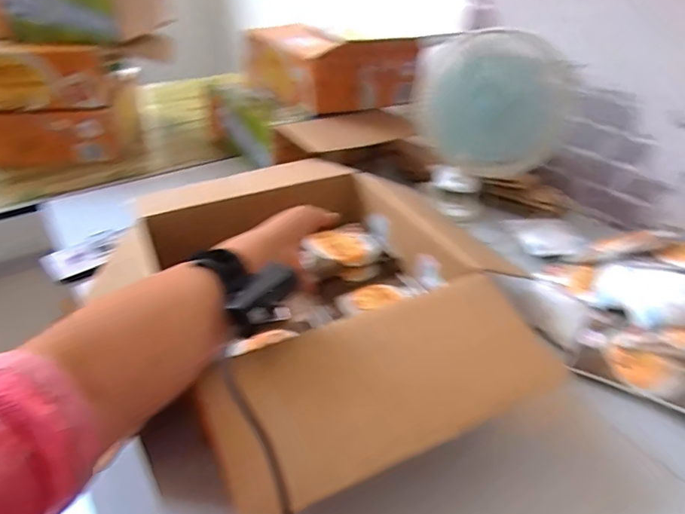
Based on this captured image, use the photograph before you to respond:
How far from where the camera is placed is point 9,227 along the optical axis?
133.8 cm

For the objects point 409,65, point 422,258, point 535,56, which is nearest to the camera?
point 422,258

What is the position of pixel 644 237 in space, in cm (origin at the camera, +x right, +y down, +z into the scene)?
(39.7, -2.5, 64.0)

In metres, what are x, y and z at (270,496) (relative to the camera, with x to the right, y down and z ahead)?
(-0.050, 0.168, 0.346)

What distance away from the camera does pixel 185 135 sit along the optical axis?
1.188 metres

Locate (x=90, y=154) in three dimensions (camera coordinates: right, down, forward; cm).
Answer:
(-54.5, -22.0, 104.8)

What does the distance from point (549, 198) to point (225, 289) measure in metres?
0.682

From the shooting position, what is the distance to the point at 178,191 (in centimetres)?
76.9

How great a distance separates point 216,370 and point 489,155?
645 millimetres

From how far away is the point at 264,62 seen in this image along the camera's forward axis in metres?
1.042

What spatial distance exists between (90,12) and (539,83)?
876 millimetres

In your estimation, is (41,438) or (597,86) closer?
(41,438)

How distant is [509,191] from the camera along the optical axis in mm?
865

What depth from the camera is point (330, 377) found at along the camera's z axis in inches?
15.86

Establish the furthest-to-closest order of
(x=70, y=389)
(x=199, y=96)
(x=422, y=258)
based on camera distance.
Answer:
(x=199, y=96) > (x=422, y=258) > (x=70, y=389)

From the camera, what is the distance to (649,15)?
0.701m

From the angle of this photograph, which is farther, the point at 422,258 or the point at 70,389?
the point at 422,258

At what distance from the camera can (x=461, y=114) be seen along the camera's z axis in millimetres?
801

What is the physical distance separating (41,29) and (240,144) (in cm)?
42.5

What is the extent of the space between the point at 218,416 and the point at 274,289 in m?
0.108

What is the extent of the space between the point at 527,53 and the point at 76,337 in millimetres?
722

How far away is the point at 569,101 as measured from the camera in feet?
2.592
